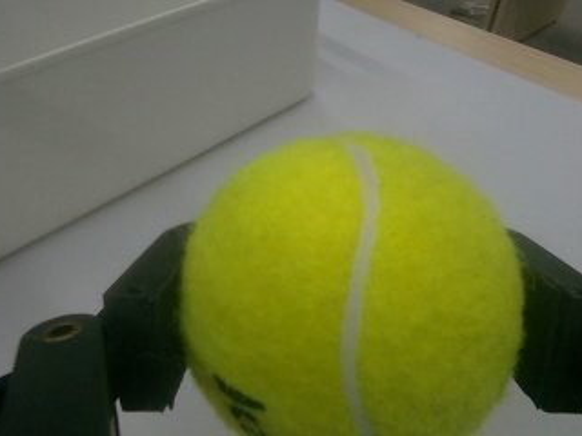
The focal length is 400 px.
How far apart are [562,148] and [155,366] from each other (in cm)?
29.3

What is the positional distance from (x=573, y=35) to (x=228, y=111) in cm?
200.9

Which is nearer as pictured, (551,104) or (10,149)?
(10,149)

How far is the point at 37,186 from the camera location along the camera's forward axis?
8.04 inches

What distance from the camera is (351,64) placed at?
339 millimetres

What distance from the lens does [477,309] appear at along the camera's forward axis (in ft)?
0.174

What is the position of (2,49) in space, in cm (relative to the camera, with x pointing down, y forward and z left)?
(-9.9, 23.6, 17.0)

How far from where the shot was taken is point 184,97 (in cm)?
23.1

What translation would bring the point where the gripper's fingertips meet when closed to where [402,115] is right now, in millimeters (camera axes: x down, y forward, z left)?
(-83, 180, -71)

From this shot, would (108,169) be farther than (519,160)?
No

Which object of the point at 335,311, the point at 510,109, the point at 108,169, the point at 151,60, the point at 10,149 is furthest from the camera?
the point at 510,109

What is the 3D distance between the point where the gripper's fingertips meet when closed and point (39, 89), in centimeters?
15.5

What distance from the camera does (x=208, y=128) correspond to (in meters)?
0.256

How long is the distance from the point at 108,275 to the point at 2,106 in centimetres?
9.3

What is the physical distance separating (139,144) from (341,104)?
152 mm

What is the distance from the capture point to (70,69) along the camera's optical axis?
0.182m

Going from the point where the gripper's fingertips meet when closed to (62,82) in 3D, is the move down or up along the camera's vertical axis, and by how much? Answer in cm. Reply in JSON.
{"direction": "up", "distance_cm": 6.9}

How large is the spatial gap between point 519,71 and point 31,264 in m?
0.418

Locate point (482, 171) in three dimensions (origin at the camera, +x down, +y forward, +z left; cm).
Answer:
(-3.0, 25.1, -12.4)

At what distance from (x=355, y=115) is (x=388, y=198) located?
0.832 ft

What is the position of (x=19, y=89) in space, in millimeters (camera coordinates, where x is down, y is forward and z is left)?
(-56, 174, 118)

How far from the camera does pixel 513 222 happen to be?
223 millimetres

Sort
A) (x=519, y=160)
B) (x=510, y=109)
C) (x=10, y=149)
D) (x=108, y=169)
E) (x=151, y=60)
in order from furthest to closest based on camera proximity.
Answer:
(x=510, y=109) > (x=519, y=160) > (x=108, y=169) > (x=151, y=60) > (x=10, y=149)

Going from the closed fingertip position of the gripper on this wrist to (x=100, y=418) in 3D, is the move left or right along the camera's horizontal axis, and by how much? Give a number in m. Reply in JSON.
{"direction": "left", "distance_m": 0.034}

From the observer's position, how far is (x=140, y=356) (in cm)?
6.6

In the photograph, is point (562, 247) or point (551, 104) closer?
point (562, 247)

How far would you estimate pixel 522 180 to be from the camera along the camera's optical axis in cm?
24.3
